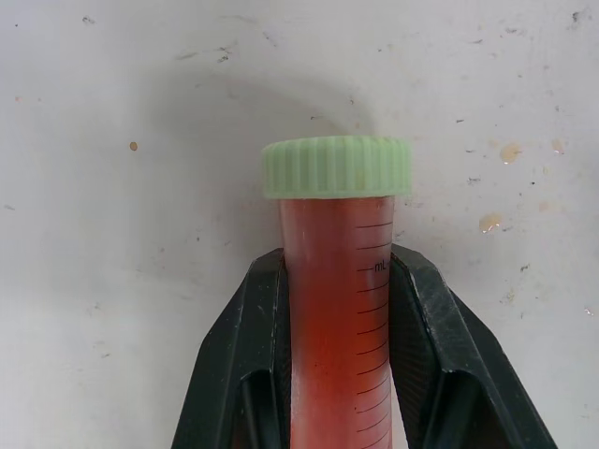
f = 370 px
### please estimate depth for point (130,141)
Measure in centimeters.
The distance between the lens and point (130,141) is 10.0 cm.

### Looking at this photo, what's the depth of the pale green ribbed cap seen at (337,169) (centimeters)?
The pale green ribbed cap seen at (337,169) lies at roughly 7.2 cm from the camera.

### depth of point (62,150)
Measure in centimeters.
Relative to the camera, point (62,150) sits at a depth of 10.2 cm.

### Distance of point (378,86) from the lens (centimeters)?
The camera is separated from point (378,86) by 9.5 cm.

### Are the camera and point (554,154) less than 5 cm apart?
no

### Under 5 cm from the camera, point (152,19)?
no

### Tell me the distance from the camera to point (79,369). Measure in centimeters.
Relative to the camera, point (79,369) sits at a depth of 11.5 cm.

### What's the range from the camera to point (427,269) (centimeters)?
The depth at point (427,269) is 7.7 cm.

